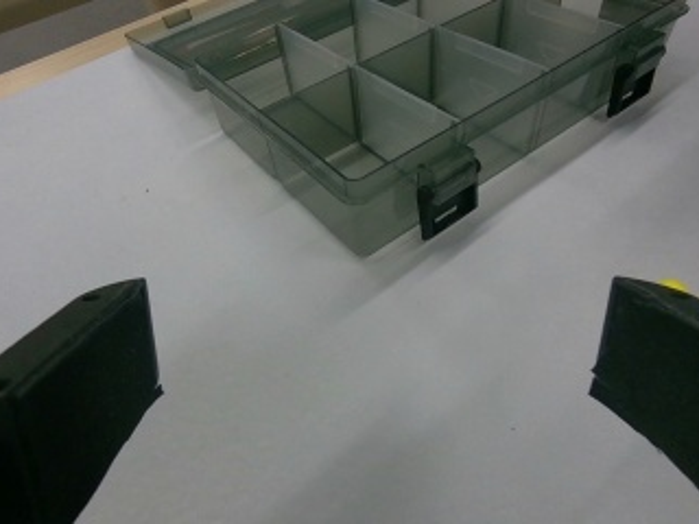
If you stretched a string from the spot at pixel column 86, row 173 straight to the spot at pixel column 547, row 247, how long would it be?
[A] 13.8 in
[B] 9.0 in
B
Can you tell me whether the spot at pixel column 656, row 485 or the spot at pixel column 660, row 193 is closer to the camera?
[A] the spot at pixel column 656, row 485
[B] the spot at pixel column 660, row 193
A
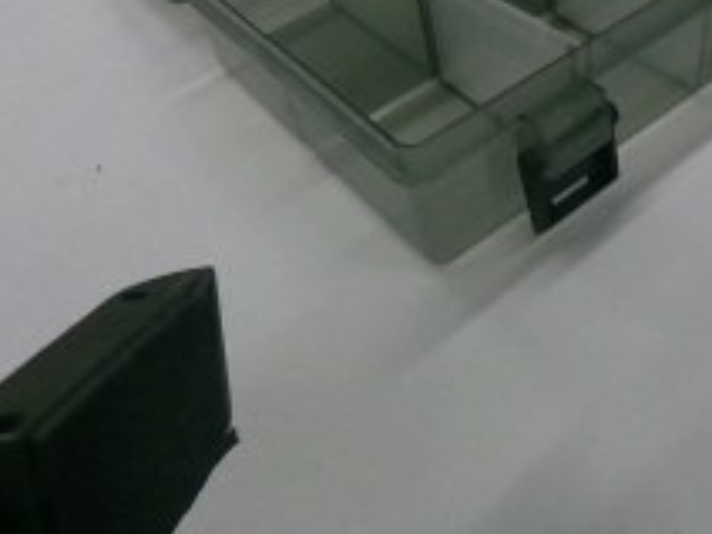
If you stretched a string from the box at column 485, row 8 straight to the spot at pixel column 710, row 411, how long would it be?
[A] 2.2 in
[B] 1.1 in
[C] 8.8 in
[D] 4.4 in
D
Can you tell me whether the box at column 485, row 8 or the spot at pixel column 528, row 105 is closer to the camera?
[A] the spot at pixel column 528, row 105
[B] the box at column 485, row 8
A
